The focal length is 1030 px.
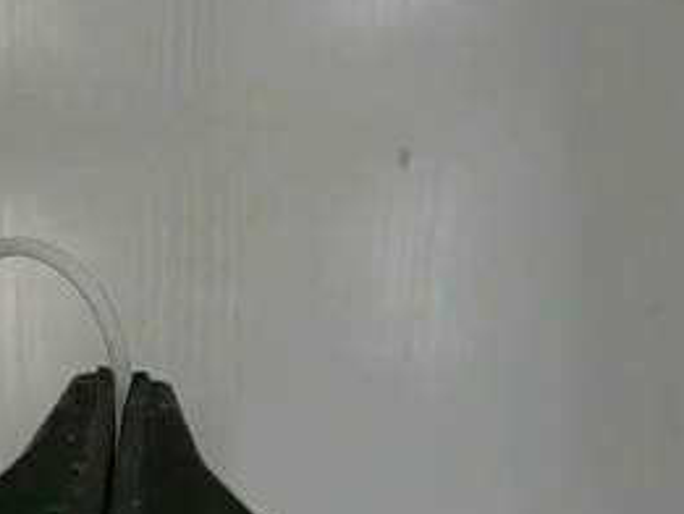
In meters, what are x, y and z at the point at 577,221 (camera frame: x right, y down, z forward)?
(0.070, -0.011, 0.328)

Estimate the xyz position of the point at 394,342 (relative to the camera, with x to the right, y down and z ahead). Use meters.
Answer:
(0.014, 0.025, 0.306)

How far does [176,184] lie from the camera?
11.52 inches

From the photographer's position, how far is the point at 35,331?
275 millimetres

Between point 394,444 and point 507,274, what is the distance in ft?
0.203

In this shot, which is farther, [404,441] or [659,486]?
[659,486]

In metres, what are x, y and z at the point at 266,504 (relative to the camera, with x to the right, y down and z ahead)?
(-0.022, 0.070, 0.288)

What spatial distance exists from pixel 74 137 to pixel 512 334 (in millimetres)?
141

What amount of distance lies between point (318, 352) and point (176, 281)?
46 mm

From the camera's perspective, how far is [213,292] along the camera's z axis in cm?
29.2

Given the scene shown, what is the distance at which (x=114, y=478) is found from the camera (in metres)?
0.102

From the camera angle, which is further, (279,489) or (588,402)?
(588,402)

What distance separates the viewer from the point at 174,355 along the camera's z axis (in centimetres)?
28.6

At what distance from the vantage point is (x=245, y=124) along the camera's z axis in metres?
0.301

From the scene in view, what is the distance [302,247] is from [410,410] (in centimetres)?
5.7

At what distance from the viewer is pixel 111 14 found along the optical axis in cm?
29.3

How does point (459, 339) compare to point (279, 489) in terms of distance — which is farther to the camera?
point (459, 339)

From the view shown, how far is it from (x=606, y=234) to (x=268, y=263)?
10.7 cm

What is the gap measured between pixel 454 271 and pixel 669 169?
3.12 inches

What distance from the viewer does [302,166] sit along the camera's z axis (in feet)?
0.999

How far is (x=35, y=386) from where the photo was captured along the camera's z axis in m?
0.273
